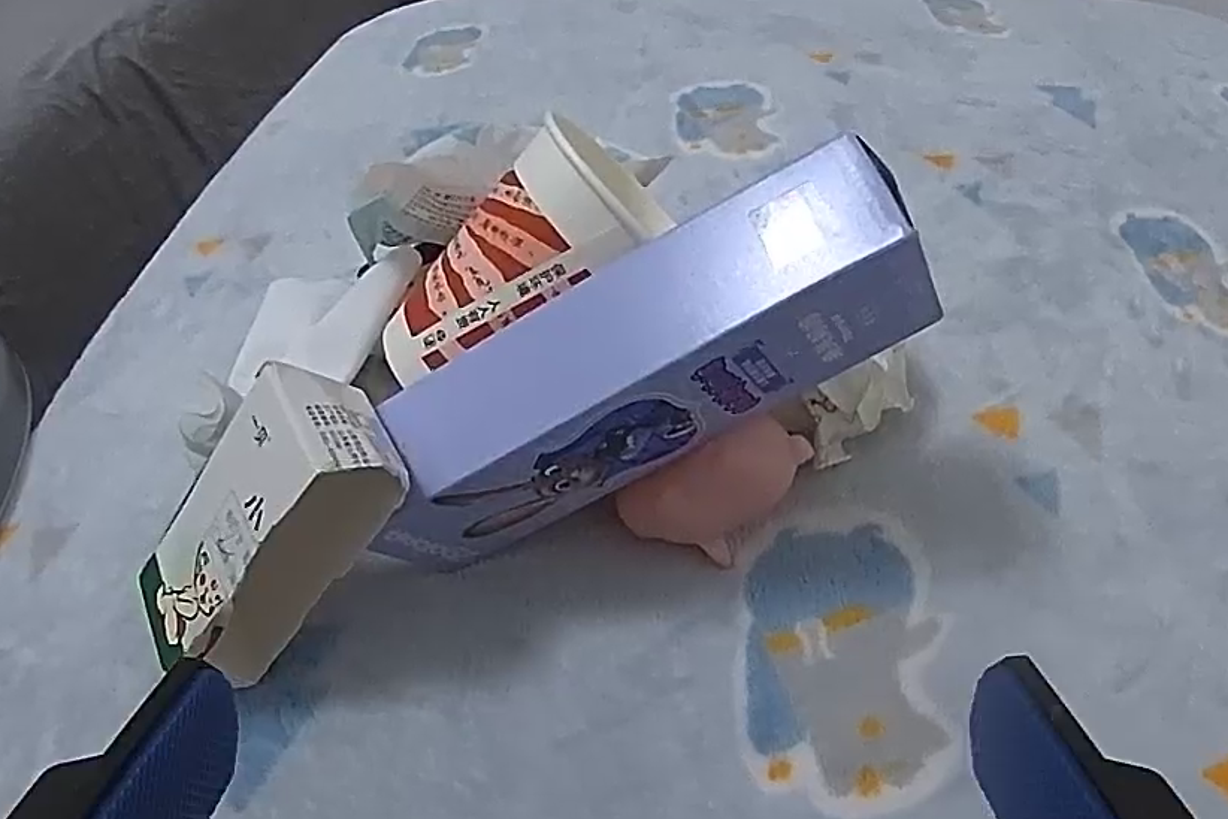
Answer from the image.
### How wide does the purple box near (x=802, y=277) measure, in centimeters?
Probably around 4.7 cm.

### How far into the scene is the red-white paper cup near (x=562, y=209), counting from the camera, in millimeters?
228 mm.

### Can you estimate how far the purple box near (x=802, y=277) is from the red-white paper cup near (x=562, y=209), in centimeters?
Close to 7.2 cm.

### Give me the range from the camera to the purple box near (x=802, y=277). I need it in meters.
The purple box near (x=802, y=277) sits about 0.183 m away.

